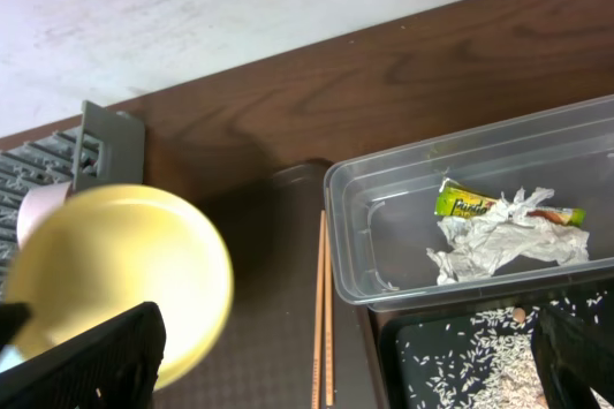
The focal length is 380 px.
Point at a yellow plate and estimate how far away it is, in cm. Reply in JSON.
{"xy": [128, 248], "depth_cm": 35.3}
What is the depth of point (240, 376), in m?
0.422
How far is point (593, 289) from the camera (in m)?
0.349
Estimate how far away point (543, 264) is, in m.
0.364
